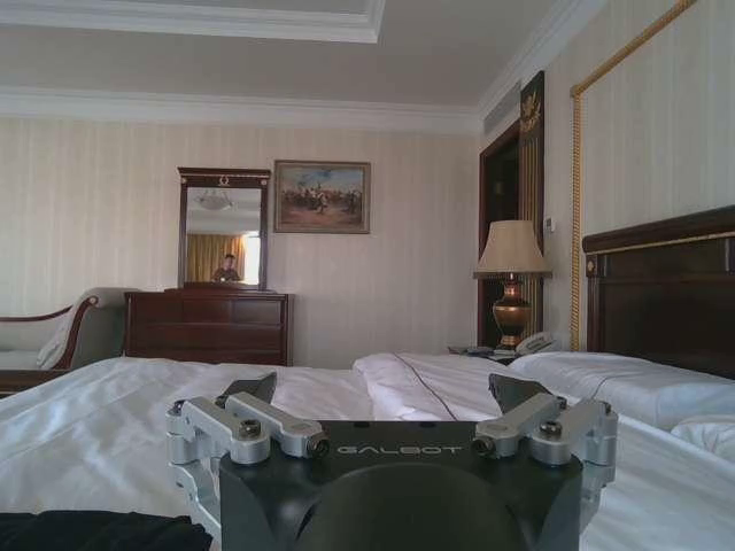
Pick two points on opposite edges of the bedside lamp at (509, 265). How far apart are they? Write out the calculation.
Real size ~ 57.4 cm
Edges: (495, 222), (527, 320)
Apparent size = sqrt((527 - 495)**2 + (320 - 222)**2) = 103 px
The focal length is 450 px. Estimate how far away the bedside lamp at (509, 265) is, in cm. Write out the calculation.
Distance from the camera = focal length * real size / apparent size = 450 * 57.4 / 103 = 250.8 cm
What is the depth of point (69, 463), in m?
0.762
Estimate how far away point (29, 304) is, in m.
3.547
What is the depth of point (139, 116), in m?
3.662
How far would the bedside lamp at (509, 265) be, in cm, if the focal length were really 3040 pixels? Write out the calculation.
Distance from the camera = focal length * real size / apparent size = 3040 * 57.4 / 103 = 1694.1 cm
